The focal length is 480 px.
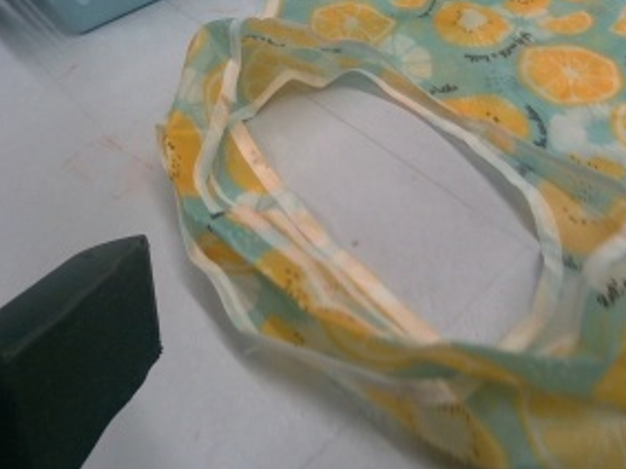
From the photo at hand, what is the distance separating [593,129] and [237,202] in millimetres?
169

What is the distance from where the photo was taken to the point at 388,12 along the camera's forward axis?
28.7cm

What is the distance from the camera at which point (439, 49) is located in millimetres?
261

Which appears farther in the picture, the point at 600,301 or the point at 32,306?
the point at 600,301

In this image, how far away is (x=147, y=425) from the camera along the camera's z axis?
168 mm

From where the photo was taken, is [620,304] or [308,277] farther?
[308,277]

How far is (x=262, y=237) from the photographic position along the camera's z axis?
6.65 inches

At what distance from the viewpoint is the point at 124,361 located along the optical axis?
0.265 ft

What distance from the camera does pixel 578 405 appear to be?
133 millimetres

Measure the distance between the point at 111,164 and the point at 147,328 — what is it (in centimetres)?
17.9

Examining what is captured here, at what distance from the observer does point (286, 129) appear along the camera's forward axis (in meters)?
0.245

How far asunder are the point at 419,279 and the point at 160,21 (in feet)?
0.827

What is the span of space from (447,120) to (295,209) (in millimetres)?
91

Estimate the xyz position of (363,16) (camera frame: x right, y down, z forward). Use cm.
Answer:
(3.1, -13.3, 28.8)

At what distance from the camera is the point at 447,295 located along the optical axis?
0.587 ft

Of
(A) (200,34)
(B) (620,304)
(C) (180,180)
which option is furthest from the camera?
(A) (200,34)

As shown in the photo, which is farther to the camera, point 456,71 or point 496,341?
point 456,71

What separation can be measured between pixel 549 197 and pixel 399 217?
0.212 ft

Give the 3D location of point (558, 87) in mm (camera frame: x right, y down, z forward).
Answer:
(125, -75, 233)

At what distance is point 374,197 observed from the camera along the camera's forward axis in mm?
211

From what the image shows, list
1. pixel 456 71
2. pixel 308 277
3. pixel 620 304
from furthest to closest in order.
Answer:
pixel 456 71
pixel 308 277
pixel 620 304

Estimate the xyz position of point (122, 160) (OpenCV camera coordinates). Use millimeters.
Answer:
(-94, -37, 246)

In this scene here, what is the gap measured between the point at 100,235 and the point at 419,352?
6.08 inches
